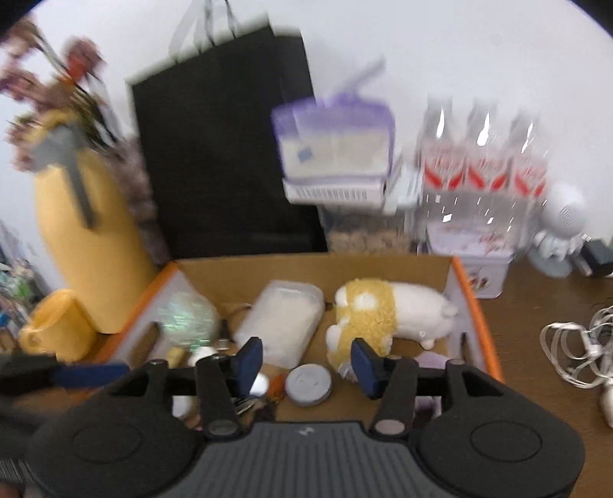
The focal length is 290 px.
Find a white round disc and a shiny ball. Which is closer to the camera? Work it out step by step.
White round disc: pixel (308, 384), depth ≈ 23.5 cm
Shiny ball: pixel (186, 318), depth ≈ 26.9 cm
Comparison: 23.5 < 26.9
Answer: white round disc
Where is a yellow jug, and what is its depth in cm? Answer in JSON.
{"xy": [88, 245], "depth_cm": 26.5}
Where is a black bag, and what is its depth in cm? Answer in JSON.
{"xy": [226, 153], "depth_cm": 30.6}
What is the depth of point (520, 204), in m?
0.289
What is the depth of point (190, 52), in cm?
23.8
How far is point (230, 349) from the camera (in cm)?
28.8
